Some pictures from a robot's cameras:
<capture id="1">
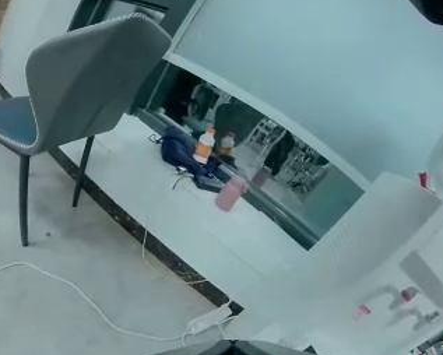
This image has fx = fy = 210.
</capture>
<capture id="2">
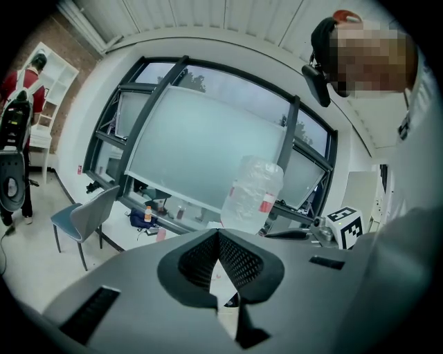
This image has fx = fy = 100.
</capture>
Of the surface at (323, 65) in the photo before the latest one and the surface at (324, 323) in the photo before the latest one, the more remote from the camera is the surface at (323, 65) in the photo before the latest one.
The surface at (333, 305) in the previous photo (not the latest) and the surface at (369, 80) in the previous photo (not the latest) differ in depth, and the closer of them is the surface at (333, 305) in the previous photo (not the latest).
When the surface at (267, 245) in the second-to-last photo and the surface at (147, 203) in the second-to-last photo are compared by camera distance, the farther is the surface at (147, 203) in the second-to-last photo.
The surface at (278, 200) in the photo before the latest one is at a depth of 1.151 meters.
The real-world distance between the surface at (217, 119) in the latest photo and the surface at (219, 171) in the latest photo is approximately 0.601 meters.
